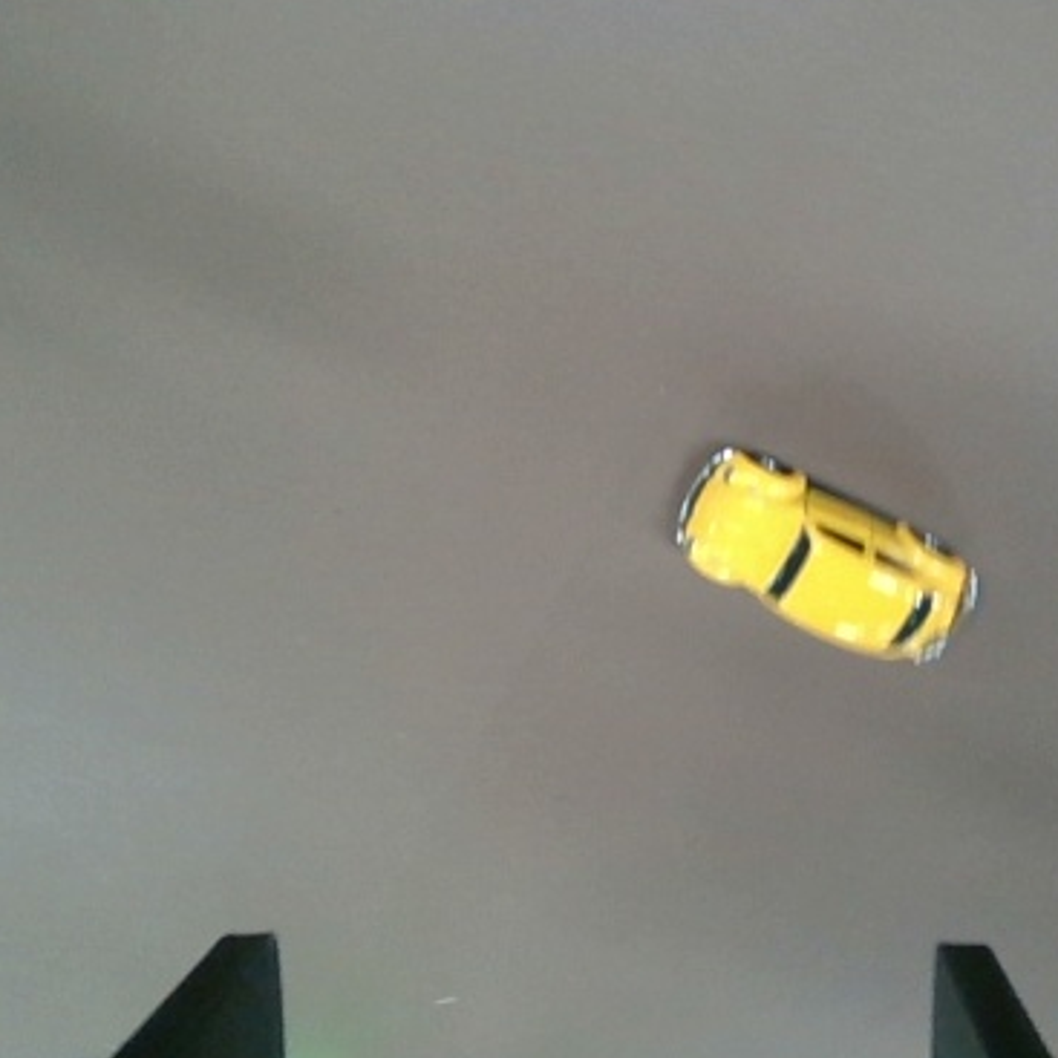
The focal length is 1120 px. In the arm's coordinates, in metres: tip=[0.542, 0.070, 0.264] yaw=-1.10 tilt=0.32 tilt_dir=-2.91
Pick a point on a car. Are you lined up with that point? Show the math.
Car: at (840, 569)
Where the gripper would land: (709, 423)
Offset right in the image ~ 0.047 m
Offset up in the image ~ -0.042 m
Image right, in the arm's axes = (cos(yaw), sin(yaw)) = (cos(-1.10), sin(-1.10)) = (0.454, -0.891)
Image up, in the arm's axes = (-sin(yaw), cos(yaw)) = (0.891, 0.454)
Move = offset right * image right + offset up * image up = 0.047 * (0.454, -0.891) + (-0.042) * (0.891, 0.454) = (-0.016, -0.061) m
New position = tip + move = (0.542, 0.070) + (-0.016, -0.061) = (0.526, 0.009) m
Length of the move = sqrt((-0.016)**2 + (-0.061)**2) = 0.063 m
Lined up (within 0.02 m)? 0.063 >= 0.02, so no
